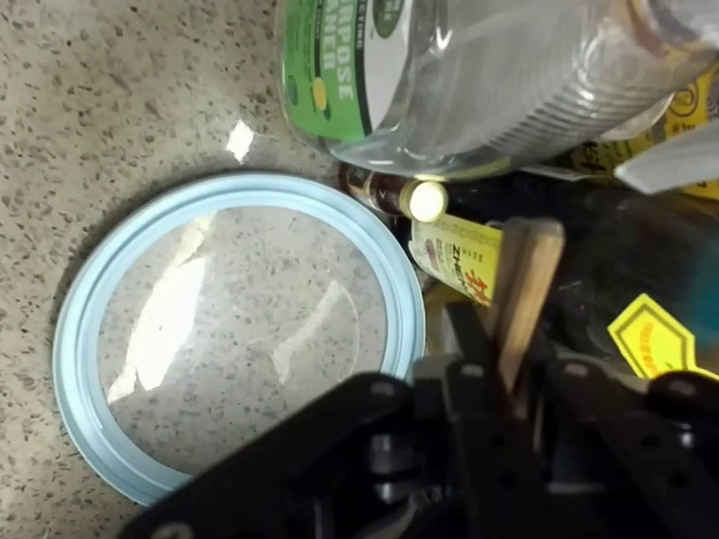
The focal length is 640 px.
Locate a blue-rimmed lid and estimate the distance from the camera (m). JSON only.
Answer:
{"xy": [241, 325], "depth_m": 0.335}

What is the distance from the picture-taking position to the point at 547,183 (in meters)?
0.255

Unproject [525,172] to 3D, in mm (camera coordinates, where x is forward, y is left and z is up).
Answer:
(267, -69, 40)

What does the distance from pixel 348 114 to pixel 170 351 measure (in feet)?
0.529

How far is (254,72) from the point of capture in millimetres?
307

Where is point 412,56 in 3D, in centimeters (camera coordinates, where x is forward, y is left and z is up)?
(19.0, -1.5, 6.3)

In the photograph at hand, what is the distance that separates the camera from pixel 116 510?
1.100 feet

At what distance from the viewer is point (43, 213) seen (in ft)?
0.946

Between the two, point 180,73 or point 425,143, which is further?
point 180,73

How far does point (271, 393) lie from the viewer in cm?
35.1

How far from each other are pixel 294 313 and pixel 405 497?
0.226 metres

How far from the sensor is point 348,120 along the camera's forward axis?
0.234 metres

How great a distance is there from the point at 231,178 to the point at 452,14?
5.73 inches

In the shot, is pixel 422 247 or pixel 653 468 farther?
pixel 422 247

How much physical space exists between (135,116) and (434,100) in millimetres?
154

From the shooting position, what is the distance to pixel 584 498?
96 millimetres

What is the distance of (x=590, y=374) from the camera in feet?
0.423

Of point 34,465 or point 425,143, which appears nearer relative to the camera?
point 425,143
